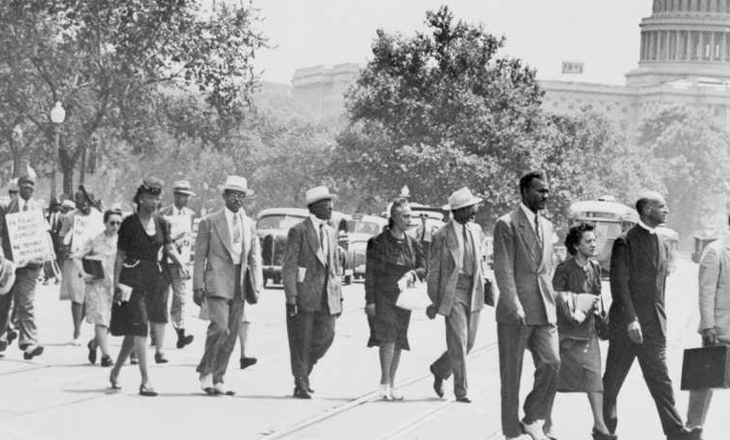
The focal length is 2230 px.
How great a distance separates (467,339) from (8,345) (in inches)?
204

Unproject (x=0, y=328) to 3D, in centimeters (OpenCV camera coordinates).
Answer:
(-339, 101, 2102)

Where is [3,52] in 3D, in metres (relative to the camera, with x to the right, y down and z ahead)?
(-9.70, -4.51, 60.29)

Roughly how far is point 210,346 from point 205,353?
3.4 inches

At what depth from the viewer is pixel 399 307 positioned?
1767cm

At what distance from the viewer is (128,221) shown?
57.0ft

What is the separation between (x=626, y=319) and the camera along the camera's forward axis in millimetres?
14788

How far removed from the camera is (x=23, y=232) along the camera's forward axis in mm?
20408

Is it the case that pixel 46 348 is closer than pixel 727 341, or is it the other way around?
pixel 727 341

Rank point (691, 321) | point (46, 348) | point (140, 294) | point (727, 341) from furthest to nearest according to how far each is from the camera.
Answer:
point (691, 321) > point (46, 348) > point (140, 294) > point (727, 341)

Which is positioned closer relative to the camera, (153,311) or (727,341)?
(727,341)

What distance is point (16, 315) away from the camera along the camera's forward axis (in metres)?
20.9

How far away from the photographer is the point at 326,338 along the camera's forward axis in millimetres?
17845

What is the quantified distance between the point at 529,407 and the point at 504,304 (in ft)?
2.25

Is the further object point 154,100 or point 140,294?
point 154,100

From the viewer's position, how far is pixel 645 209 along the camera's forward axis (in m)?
14.7

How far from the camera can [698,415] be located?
582 inches

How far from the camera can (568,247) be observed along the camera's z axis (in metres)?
15.1

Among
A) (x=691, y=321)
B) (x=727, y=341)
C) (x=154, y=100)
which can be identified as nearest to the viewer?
(x=727, y=341)

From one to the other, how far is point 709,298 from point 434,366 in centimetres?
396

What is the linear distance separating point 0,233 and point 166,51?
3948cm

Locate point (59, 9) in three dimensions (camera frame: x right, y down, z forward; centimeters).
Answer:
(-827, -572, 6074)

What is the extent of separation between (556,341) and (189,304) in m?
18.6
